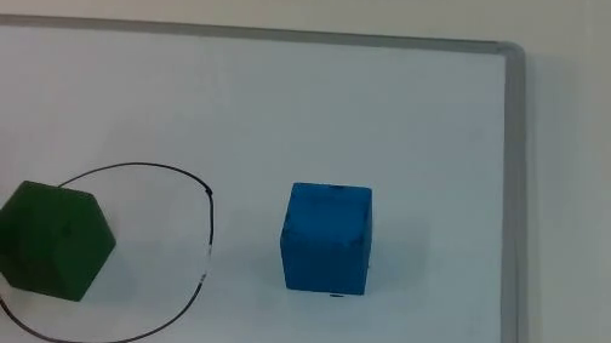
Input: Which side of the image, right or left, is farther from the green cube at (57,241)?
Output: right
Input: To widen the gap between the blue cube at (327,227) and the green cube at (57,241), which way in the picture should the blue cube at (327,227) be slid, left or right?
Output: right
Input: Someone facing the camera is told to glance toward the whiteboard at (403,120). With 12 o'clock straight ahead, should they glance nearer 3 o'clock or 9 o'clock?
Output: 9 o'clock
